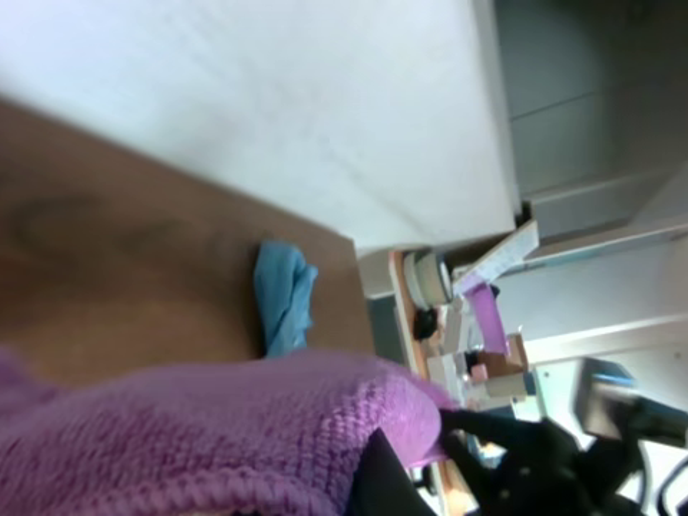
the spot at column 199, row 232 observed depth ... 0.56 m
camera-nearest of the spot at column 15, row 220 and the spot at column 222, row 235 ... the spot at column 15, row 220
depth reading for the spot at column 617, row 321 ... 2.95 m
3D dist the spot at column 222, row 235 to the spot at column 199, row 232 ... 0.05 m
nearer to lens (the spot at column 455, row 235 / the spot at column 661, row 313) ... the spot at column 455, row 235
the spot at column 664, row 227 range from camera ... 2.12 m
